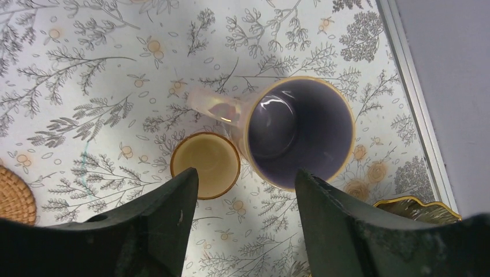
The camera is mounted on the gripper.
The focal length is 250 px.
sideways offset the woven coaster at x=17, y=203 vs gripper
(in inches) 9.2 in to the left, more or less.
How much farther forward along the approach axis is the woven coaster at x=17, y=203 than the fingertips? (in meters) Estimated 0.031 m.
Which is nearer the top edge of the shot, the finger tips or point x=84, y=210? The finger tips are nearer the top of the shot than point x=84, y=210.
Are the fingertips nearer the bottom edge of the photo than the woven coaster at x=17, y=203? No.
